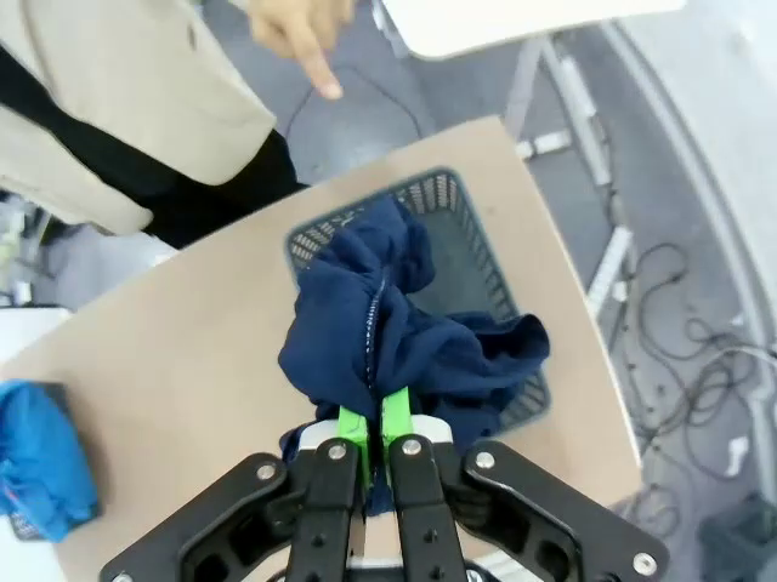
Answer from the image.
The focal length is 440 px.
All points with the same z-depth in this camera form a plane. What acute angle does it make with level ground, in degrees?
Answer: 11°
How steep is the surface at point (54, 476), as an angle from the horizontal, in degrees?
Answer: 41°
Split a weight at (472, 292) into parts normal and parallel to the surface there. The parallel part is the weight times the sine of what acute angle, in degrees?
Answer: 2°
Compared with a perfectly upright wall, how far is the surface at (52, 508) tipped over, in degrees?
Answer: 36°
